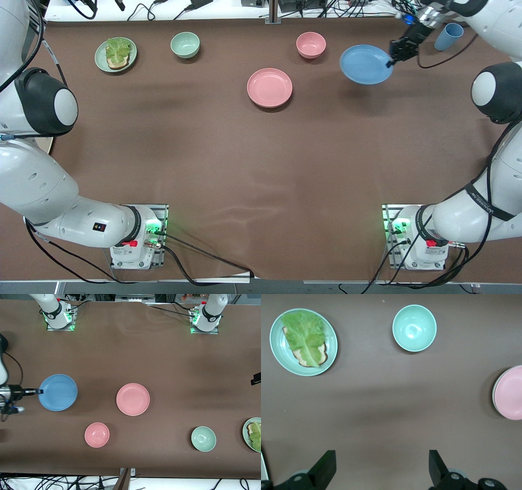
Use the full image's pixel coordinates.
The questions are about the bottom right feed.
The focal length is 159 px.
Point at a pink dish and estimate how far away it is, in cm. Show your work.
Position in the image: (510, 393)
Endpoints: (506, 370), (506, 418)
Apparent span = 418 - 370 = 48 px
True span ≈ 18.1 cm
Distance from the camera = focal length × true span / apparent span = 159 × 18.1 / 48 = 60.0 cm
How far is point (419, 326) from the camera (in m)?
0.510
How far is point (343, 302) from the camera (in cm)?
49.4
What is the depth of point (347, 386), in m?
0.545
